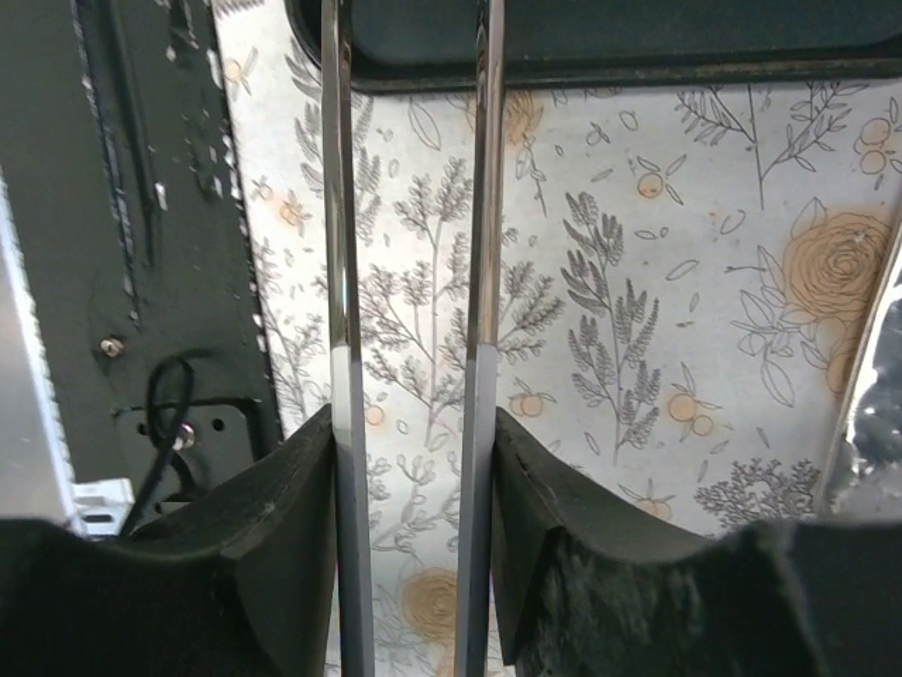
On which side should I place a label so it sits over the black tray seen at (588,43), right or left? Right
Sorting detections by x descending, would the black tray seen at (588,43) come before or after an object sitting exactly at the image centre? Before
